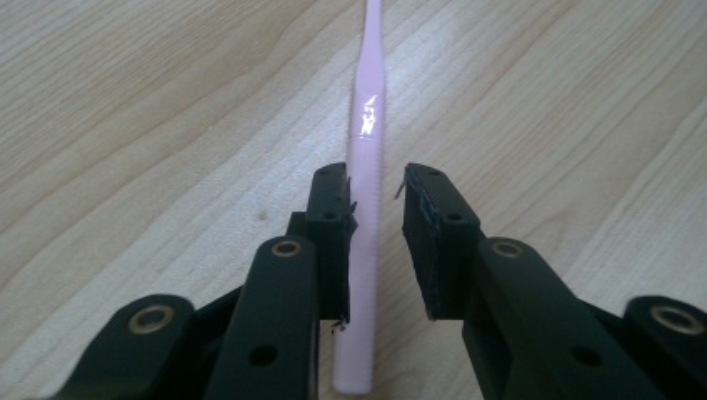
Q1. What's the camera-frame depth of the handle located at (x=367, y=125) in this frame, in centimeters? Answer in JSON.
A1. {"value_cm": 14.0}

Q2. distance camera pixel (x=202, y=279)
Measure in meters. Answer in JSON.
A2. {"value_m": 0.125}

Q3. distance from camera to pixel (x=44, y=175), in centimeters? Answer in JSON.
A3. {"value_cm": 12.8}

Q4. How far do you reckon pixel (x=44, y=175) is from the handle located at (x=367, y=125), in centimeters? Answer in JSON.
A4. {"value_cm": 11.8}

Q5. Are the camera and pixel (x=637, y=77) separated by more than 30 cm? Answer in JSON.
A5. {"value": false}

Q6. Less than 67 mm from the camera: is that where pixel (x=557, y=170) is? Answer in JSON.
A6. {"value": false}

